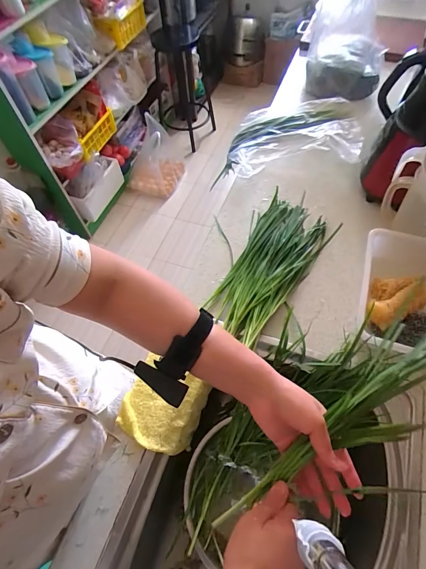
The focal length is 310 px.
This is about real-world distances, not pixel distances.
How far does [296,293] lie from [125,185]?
150.1 cm

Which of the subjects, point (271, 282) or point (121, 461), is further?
point (271, 282)

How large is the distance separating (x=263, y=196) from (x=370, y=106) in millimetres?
586

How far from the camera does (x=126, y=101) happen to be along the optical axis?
1.651 m

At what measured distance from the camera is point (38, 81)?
3.903 ft

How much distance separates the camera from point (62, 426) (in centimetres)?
39.1

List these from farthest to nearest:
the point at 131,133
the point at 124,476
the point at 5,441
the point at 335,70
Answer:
1. the point at 131,133
2. the point at 335,70
3. the point at 124,476
4. the point at 5,441

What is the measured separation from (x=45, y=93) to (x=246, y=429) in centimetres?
138.0

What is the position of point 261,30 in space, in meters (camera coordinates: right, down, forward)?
(0.321, -1.678, 2.082)

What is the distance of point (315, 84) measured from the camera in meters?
0.986

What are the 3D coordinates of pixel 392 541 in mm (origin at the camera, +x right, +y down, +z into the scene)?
(264, 377, 461)

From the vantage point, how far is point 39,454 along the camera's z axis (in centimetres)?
36.0

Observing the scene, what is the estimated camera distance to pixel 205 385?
0.616 m

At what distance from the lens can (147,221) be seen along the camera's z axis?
1.847 meters

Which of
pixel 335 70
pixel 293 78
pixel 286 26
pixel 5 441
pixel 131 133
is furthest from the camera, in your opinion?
pixel 286 26

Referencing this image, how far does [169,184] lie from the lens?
1834 mm

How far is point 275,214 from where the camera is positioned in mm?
765

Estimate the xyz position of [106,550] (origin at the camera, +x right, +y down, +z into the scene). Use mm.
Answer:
(-161, 400, 473)

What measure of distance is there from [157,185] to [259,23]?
132.0cm

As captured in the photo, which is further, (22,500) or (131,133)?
(131,133)

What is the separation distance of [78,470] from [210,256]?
1.565ft

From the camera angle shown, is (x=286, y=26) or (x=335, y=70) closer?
(x=335, y=70)

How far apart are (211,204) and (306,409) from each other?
156.7 cm
